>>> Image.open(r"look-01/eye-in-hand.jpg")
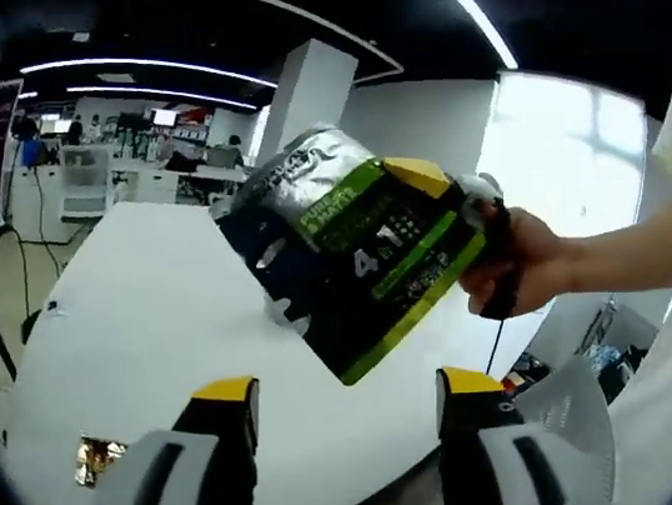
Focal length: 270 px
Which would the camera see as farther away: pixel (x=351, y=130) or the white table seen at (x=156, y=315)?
Pixel (x=351, y=130)
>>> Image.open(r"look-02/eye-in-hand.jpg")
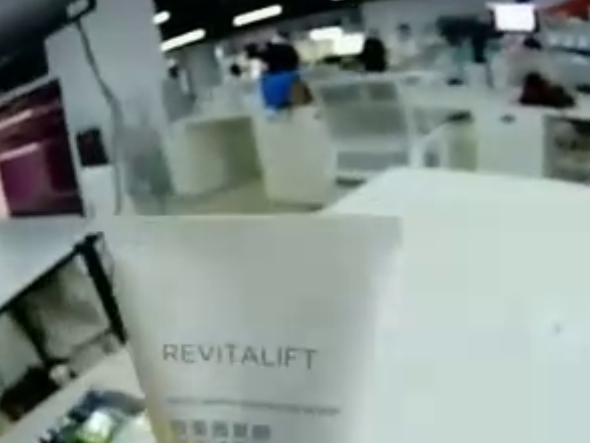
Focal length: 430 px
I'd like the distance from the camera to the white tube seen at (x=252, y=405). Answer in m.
Approximately 0.07 m
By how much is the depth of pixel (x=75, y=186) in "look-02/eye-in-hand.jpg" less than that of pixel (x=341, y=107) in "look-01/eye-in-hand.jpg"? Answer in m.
2.32 m
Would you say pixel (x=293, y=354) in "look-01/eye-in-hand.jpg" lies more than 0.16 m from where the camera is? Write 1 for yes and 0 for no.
1
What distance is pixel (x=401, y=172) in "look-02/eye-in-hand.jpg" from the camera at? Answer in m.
Approximately 1.06 m
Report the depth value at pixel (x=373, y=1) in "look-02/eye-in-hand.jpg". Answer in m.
Approximately 4.56 m
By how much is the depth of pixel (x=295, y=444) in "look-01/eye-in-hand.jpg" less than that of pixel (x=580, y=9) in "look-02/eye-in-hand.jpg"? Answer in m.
3.45 m
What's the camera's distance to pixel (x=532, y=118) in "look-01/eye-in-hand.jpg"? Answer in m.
Approximately 1.79 m
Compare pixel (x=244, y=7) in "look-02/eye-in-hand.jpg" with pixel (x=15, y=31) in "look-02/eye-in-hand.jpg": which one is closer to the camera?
Pixel (x=15, y=31) in "look-02/eye-in-hand.jpg"
